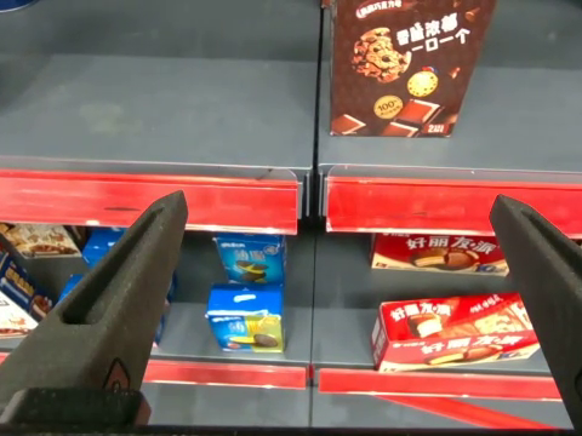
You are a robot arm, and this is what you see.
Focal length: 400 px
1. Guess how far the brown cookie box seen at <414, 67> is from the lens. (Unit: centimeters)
Estimated at 26 centimeters.
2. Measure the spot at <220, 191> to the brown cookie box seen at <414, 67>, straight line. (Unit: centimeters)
Close to 16 centimeters.
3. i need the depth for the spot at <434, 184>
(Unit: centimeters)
I'd estimate 28 centimeters.
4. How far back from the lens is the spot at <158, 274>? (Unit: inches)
Roughly 4 inches.
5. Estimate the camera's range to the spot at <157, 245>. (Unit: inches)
Maybe 4 inches.
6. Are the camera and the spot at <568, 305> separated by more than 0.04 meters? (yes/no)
Yes
